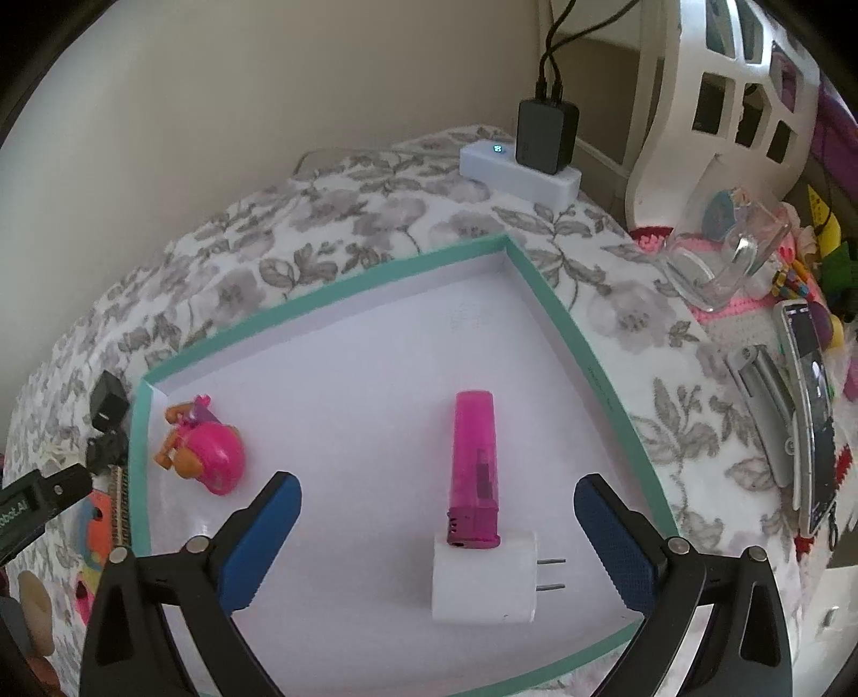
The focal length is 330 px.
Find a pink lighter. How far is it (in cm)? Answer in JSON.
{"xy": [472, 514], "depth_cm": 12.2}
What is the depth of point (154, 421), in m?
0.185
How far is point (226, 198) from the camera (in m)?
0.354
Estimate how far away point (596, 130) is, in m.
0.301
